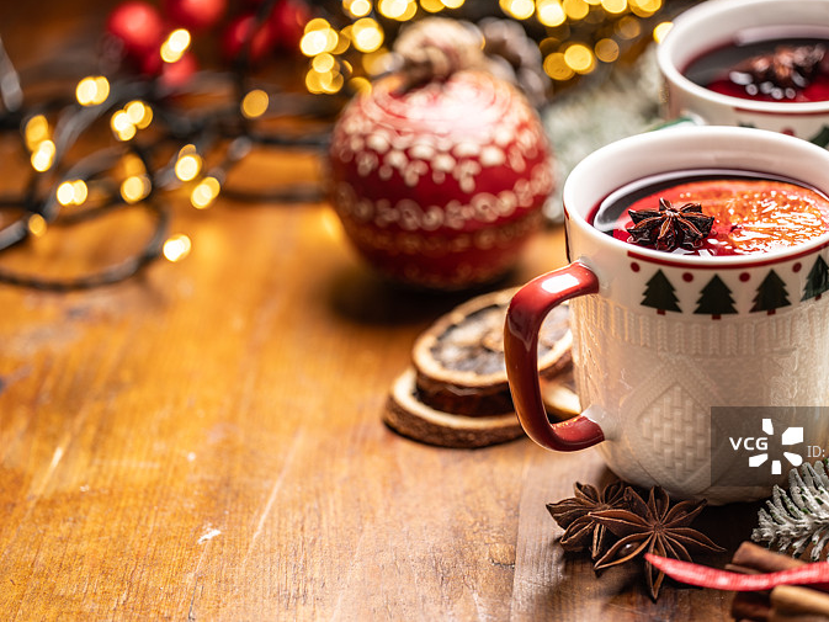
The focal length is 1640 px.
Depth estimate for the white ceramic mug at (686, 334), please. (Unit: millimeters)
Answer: 431 millimeters.
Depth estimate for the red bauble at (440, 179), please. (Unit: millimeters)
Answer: 562 millimeters.
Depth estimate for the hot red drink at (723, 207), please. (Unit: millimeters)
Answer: 459 millimeters.
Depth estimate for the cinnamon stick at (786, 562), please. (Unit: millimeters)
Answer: 428 millimeters.
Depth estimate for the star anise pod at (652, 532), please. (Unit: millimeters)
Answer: 454 millimeters.
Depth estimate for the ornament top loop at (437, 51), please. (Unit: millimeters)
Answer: 573 millimeters.
